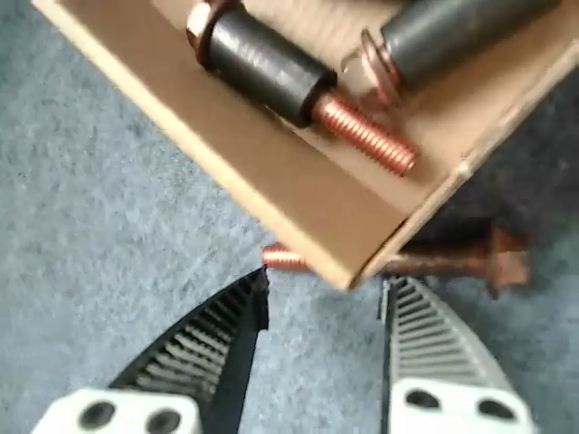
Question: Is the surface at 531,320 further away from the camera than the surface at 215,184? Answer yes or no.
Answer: No

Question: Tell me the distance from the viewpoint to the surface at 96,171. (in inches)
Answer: 5.9

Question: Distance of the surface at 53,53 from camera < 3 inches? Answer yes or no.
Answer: No

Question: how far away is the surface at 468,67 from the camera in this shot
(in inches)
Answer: 4.0

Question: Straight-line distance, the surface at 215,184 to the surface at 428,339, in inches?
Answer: 3.1

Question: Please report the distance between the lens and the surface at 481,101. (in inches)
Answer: 4.0

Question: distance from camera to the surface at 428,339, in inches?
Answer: 3.7

